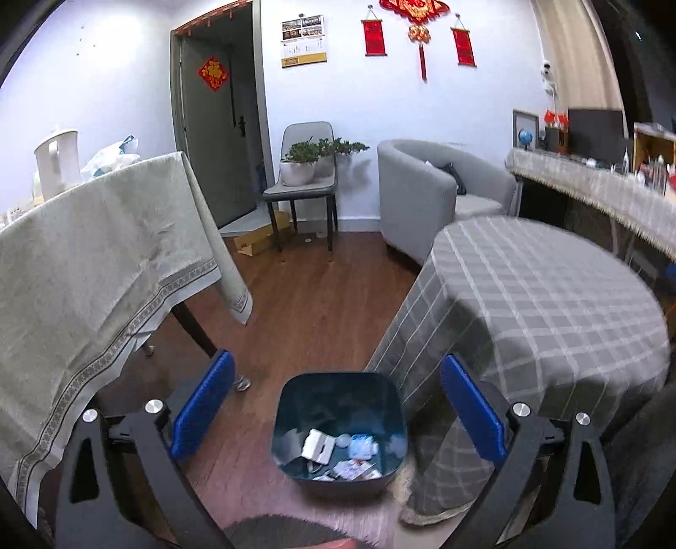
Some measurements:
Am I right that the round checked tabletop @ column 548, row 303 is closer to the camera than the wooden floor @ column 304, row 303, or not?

yes

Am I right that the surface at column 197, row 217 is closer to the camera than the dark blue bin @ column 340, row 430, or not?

yes

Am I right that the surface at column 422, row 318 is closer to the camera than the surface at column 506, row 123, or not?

yes

